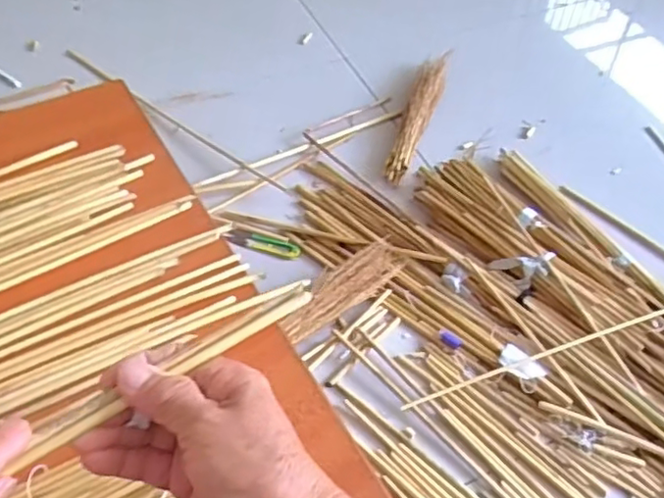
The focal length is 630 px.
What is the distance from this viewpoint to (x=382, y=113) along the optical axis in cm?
115.6

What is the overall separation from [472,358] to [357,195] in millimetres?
318

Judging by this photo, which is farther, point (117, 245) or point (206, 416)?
point (117, 245)

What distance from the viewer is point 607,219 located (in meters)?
1.030

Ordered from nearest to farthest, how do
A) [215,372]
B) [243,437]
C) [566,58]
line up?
1. [243,437]
2. [215,372]
3. [566,58]

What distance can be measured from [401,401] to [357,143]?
48.7 centimetres

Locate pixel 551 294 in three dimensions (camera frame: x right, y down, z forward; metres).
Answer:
(0.309, 0.064, 0.891)

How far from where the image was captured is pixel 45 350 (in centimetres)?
57.8

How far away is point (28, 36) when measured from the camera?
1249mm

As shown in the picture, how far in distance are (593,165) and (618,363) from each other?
0.428 metres

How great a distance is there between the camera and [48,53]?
1.231m

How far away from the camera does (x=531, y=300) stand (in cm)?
89.4

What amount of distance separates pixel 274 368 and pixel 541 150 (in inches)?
31.69

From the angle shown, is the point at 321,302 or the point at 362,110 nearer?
the point at 321,302

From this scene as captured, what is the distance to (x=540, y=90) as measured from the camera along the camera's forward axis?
1.220 meters

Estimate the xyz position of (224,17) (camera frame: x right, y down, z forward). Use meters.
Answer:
(-0.226, -0.485, 1.324)

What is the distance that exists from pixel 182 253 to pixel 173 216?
0.051 metres

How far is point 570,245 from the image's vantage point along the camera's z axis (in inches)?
37.57

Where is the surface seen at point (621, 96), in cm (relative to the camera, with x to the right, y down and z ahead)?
(55.1, -29.0, 120.5)

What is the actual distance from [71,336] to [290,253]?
40.4cm

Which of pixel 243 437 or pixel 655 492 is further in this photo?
pixel 655 492

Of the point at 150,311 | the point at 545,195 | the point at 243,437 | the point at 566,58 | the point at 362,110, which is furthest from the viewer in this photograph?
the point at 566,58

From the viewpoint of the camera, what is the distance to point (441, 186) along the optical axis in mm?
1034
